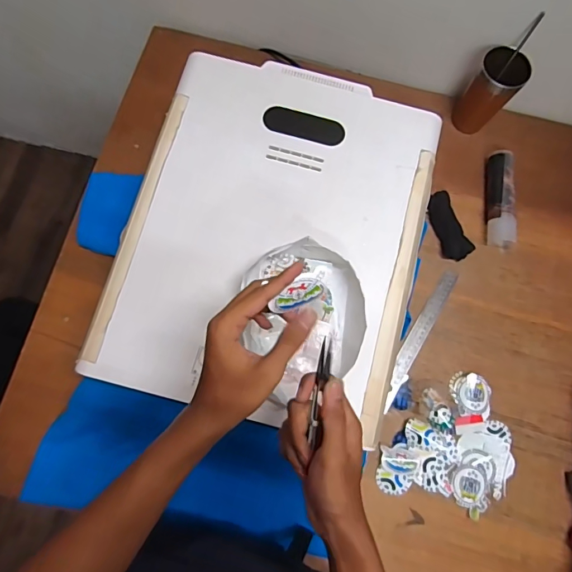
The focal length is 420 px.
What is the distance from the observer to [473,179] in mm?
815

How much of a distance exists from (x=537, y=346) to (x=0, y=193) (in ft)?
5.989

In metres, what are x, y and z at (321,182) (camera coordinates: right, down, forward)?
(0.051, -0.149, 0.606)

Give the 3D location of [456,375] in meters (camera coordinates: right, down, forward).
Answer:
(0.294, 0.153, 0.724)

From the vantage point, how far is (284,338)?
360 millimetres

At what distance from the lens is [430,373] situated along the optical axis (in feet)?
2.350

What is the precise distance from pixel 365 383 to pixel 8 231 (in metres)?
1.577

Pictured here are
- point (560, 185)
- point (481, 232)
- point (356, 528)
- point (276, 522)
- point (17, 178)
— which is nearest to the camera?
point (356, 528)

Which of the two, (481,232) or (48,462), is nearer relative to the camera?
(48,462)

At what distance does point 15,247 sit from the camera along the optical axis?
1.573m

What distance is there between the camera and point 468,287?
2.479 feet

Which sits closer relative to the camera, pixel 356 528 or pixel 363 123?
pixel 356 528

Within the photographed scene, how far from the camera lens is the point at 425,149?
0.625 m

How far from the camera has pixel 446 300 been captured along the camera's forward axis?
0.750m

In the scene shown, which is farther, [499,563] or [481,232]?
[481,232]

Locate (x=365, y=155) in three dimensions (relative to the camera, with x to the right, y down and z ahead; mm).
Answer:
(117, -192, 618)

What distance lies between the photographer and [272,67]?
644 mm

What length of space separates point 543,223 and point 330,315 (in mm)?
539

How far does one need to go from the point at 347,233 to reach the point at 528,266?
395 mm

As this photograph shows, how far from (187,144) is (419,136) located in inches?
13.48

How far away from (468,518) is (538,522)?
117 millimetres

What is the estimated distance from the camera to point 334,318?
56.3cm

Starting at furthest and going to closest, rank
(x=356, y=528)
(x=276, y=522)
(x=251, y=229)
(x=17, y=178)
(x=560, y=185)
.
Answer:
(x=17, y=178) > (x=560, y=185) > (x=276, y=522) > (x=251, y=229) > (x=356, y=528)
